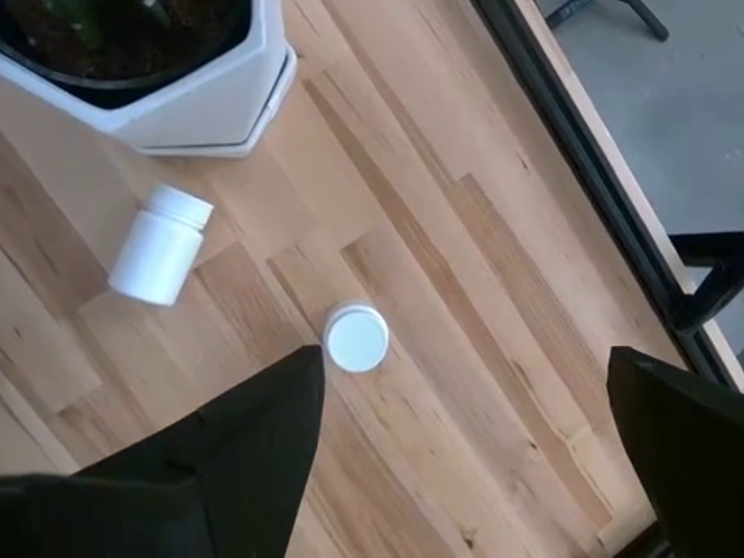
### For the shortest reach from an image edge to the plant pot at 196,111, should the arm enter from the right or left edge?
Left

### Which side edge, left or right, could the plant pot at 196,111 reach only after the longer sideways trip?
Right

